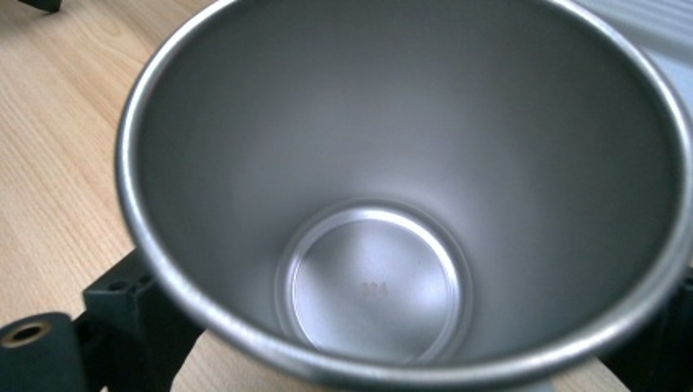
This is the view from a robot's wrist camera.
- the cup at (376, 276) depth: 120 millimetres.
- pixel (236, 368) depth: 129 millimetres.
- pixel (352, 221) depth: 130 millimetres.
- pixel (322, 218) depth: 128 millimetres.
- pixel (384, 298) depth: 116 millimetres.
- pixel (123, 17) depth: 250 millimetres.
